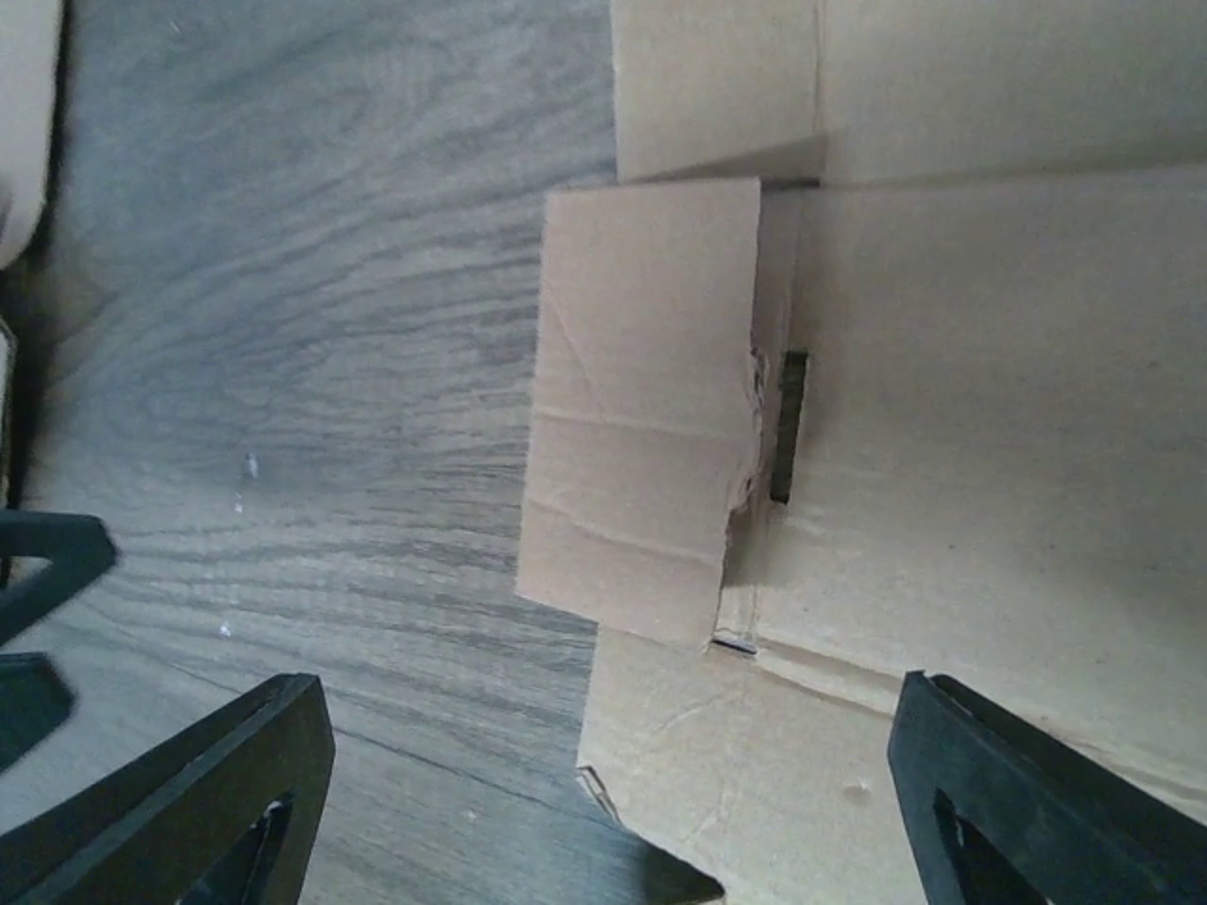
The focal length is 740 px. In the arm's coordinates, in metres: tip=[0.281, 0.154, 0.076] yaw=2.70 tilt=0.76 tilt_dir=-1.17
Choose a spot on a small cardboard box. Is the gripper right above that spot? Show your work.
Small cardboard box: pixel (991, 517)
Going straight down, the gripper lands at: (795, 635)
Error right in the picture ~ 0.036 m
Error up in the picture ~ 0.025 m
Picture right, in the arm's axes = (cos(yaw), sin(yaw)) = (cos(2.70), sin(2.70)) = (-0.904, 0.427)
Picture up, in the arm's axes = (-sin(yaw), cos(yaw)) = (-0.427, -0.904)
Move = error right * picture right + error up * picture up = 0.036 * (-0.904, 0.427) + 0.025 * (-0.427, -0.904) = (-0.043, -0.007) m
New position = tip + move = (0.281, 0.154) + (-0.043, -0.007) = (0.238, 0.147) m
Distance to move = sqrt((-0.043)**2 + (-0.007)**2) = 0.044 m
Lined up (within 0.02 m)? 0.044 >= 0.02, so no
